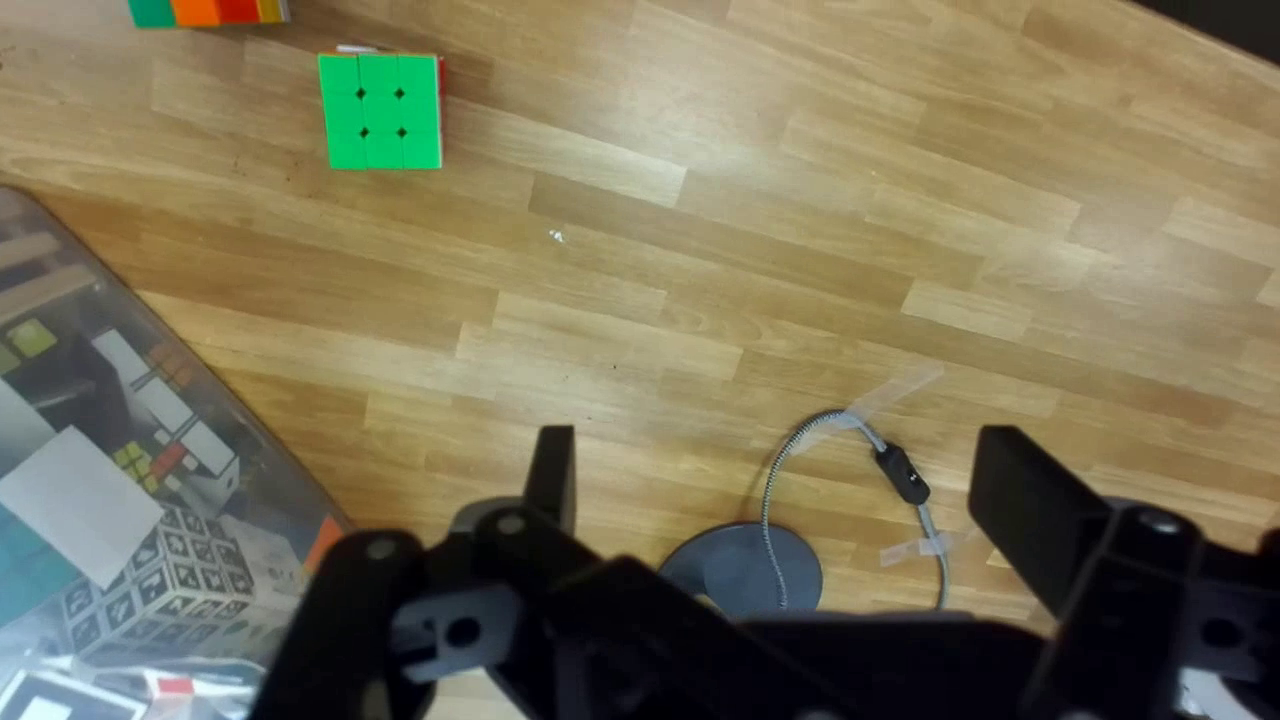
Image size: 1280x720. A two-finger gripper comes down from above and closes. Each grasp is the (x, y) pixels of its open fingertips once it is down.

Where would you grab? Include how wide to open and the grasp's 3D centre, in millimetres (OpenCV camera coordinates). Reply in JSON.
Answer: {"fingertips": [[875, 483], [918, 454]], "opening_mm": 42, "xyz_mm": [209, 86, 595]}

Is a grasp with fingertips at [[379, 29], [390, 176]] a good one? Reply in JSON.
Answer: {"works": true}

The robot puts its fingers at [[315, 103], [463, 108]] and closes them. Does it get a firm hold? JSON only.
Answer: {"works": true}

